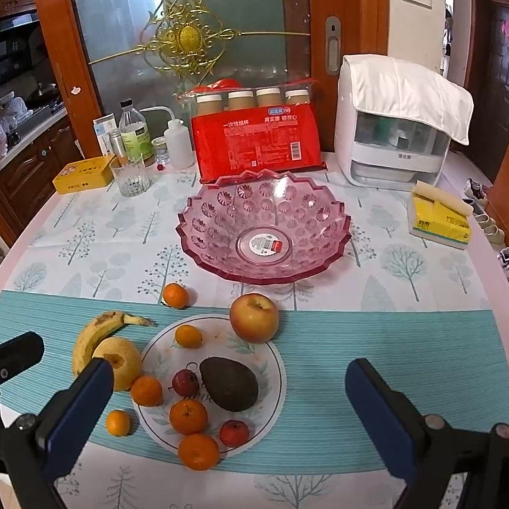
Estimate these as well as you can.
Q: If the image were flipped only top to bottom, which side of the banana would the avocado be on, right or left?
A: Right.
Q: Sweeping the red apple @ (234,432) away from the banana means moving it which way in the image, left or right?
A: Right.
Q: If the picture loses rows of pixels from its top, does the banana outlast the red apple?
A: No.
